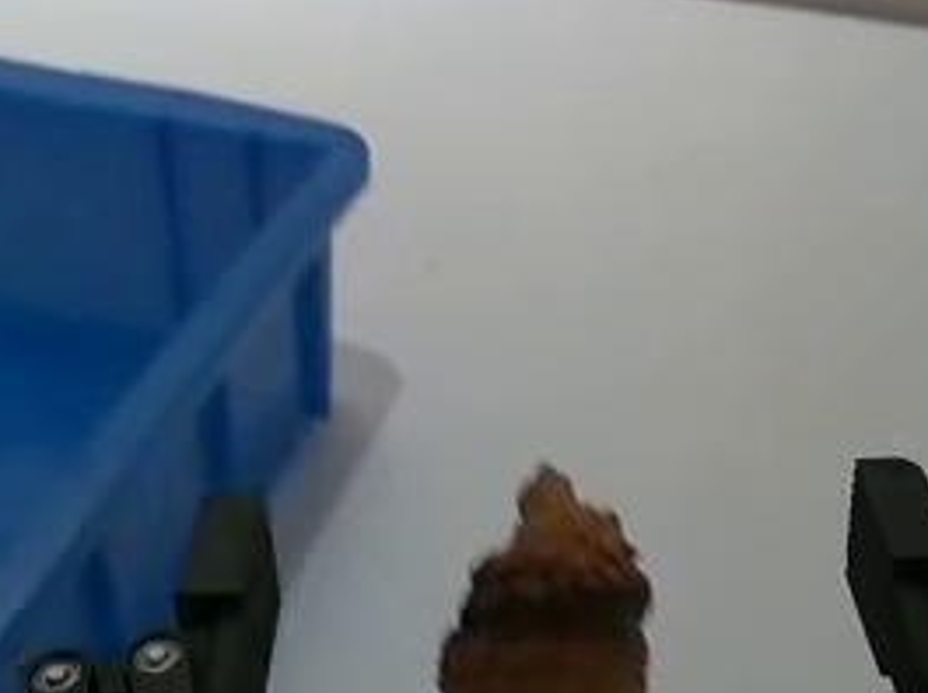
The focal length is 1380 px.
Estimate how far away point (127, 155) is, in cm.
33.6
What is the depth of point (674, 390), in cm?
36.0
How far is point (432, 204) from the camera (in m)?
0.427
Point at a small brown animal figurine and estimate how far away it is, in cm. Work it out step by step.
Location: (537, 691)
Endpoints: (447, 639), (650, 650)
Apparent span = sqrt((650 - 447)**2 + (650 - 639)**2) = 203 px
Actual span ~ 3.2 cm
Distance = focal length * actual span / apparent span = 1380 * 3.2 / 203 = 21.8 cm
